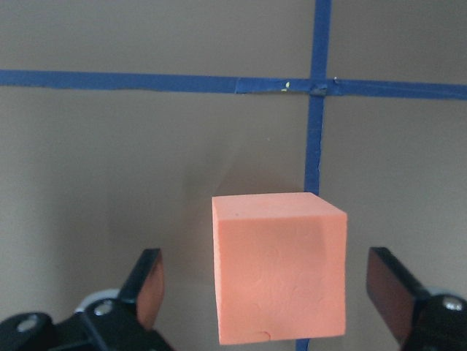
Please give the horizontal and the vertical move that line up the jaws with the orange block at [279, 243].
right 0.7 cm, up 0.8 cm

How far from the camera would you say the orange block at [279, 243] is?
15.6 cm

